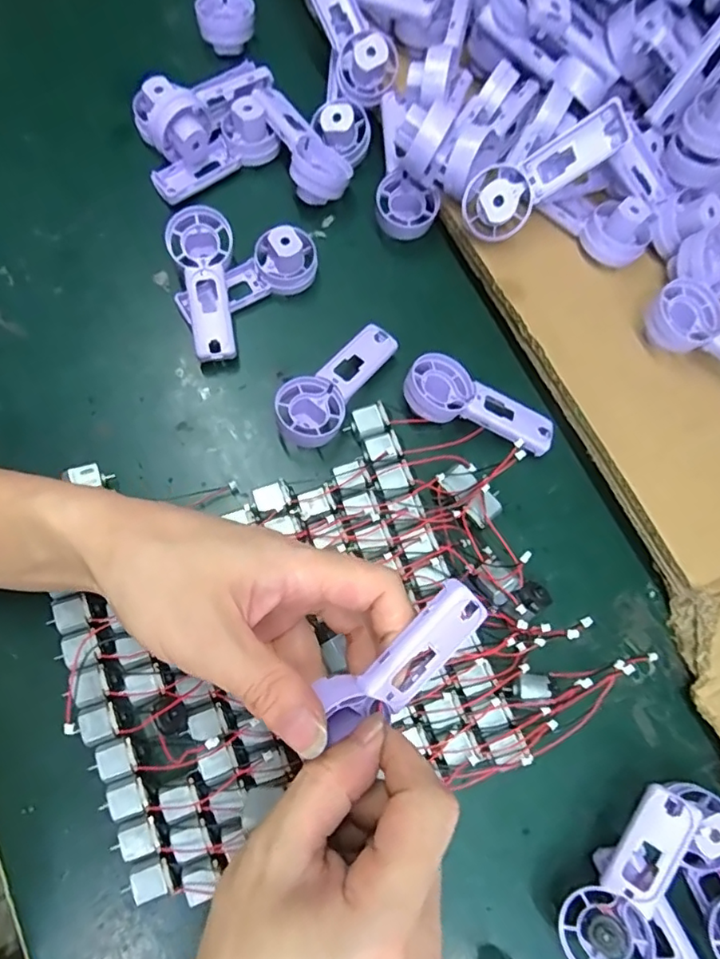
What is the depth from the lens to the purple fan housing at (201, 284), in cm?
34.6
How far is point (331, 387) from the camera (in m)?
0.324
